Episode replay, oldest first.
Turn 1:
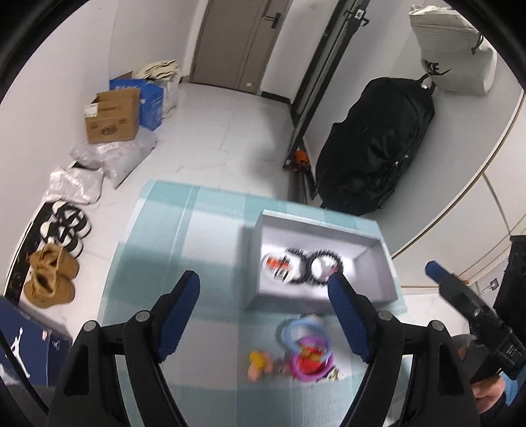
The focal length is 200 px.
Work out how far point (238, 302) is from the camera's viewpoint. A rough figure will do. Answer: Roughly 22 centimeters
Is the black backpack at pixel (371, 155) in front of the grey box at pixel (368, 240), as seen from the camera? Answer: Nope
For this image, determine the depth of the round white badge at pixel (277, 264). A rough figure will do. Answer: Roughly 25 centimeters
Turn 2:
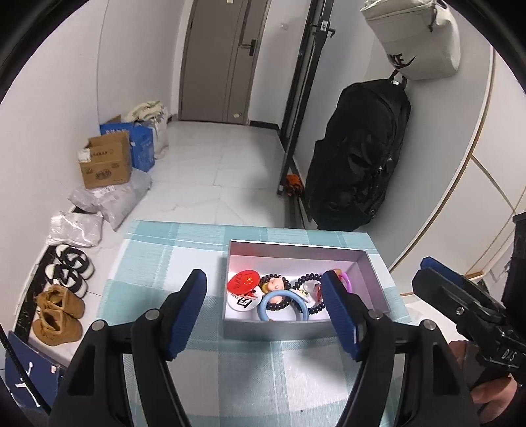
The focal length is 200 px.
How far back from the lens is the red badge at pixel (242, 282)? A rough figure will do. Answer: Roughly 24 centimeters
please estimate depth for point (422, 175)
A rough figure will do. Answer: Roughly 35 centimeters
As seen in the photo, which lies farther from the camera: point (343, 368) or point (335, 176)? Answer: Point (335, 176)
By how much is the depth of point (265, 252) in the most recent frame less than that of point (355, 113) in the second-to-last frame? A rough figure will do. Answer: 22 centimeters
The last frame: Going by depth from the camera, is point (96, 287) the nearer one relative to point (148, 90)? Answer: Yep
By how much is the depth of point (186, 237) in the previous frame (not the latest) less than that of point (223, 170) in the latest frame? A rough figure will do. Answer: 109 centimeters
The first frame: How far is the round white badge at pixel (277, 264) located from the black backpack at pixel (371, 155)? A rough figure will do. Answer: Roughly 37 centimeters
